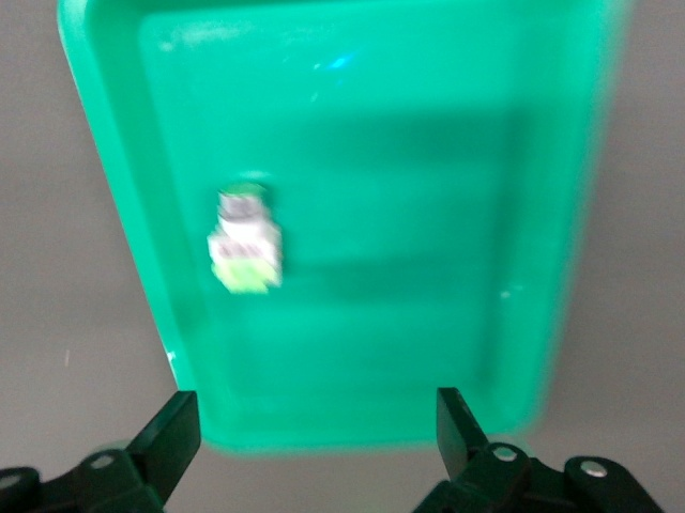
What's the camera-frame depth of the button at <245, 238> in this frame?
The depth is 24.2 cm.
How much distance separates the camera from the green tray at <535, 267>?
Maybe 26.0 cm.
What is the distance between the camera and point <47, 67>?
22.4 cm from the camera.
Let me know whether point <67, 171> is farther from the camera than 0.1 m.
yep
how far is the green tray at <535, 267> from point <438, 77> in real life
Just about 13.0 cm.
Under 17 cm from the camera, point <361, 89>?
nope
